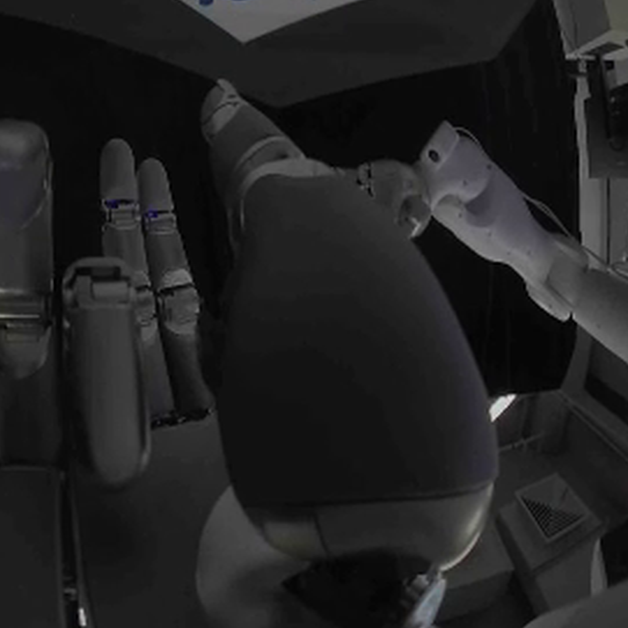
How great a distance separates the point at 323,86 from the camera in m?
0.66

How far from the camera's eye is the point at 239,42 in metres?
0.38

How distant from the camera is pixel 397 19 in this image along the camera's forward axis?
1.285ft

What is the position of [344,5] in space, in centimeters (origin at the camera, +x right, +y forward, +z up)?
(6.1, 33.6, 32.2)

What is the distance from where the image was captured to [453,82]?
3.931 feet

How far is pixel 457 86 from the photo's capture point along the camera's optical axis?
47.85 inches

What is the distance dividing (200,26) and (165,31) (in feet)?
0.15

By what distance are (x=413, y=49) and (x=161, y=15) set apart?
478 millimetres

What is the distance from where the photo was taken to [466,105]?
4.103 ft

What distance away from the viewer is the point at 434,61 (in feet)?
1.92

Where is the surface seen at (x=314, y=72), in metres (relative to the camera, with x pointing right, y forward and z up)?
(0.018, 0.566, 0.393)

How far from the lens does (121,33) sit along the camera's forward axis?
261 millimetres

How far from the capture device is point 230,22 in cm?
31.5

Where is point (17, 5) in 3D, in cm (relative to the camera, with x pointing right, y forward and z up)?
(-27.4, 13.6, 23.2)
